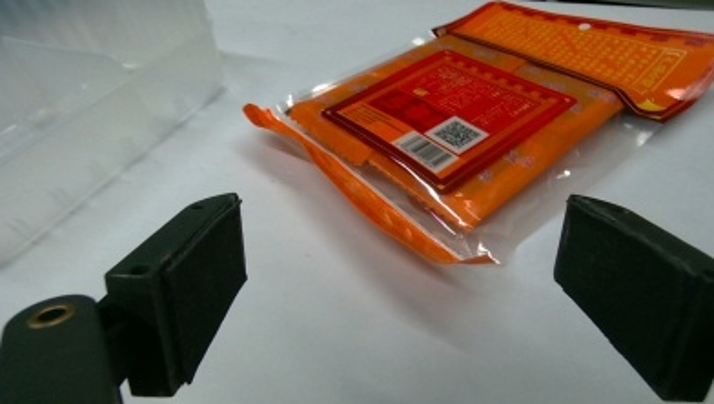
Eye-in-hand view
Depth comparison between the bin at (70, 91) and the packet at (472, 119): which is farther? the bin
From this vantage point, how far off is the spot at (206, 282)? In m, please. ~0.080 m
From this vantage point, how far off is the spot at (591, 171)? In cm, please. ~21.4 cm
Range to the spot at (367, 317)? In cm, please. ~17.2 cm
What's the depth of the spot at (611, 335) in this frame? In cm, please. ~8.1 cm
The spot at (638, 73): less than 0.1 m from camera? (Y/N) N
